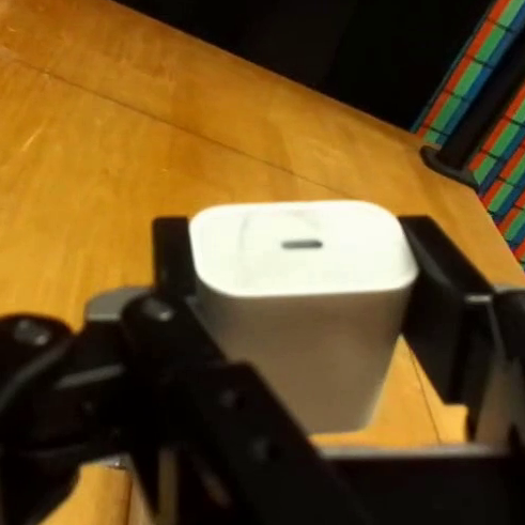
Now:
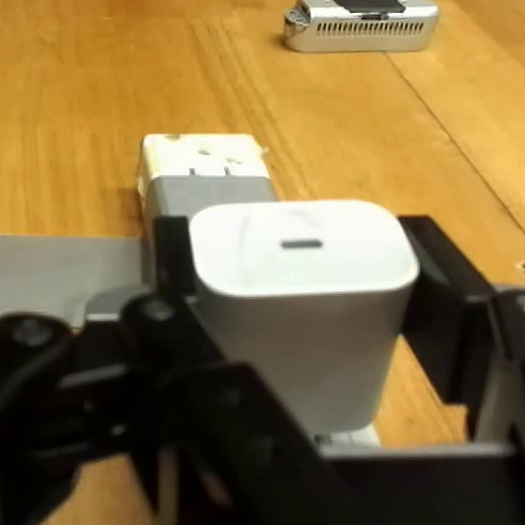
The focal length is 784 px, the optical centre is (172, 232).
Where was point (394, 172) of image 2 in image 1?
hidden
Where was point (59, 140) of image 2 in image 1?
[94, 269]
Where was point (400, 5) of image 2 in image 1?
hidden
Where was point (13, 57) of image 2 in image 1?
[77, 177]
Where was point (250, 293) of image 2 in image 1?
moved
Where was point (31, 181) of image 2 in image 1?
[61, 298]
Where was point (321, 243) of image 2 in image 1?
moved
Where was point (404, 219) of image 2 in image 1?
moved
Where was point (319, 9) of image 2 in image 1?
hidden
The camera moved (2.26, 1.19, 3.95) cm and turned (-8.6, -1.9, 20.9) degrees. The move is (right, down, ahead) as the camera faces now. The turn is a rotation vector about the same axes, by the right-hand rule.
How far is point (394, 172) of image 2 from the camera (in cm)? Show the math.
Same point in image 1: hidden, so can't triangulate
Depth by eye: about 34.2 cm
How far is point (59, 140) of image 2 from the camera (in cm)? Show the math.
Same point in image 1: (94, 269)
Lens distortion: small
With the camera's turn undone = (94, 269) rotated by (8.6, 1.9, -20.9) degrees = (117, 174)
Parallax in x = 117 - 59 = 58 px
Pixels from centre = 117 - 172 = -55 px
Depth = (focal length * move right - pixels from centre * move ahead) / parallax = (784 * 2.26 - (-55) * 3.95) / 58 = (1771.84 - (-217.25)) / 58 = 1989.09 / 58 = 34.3 cm
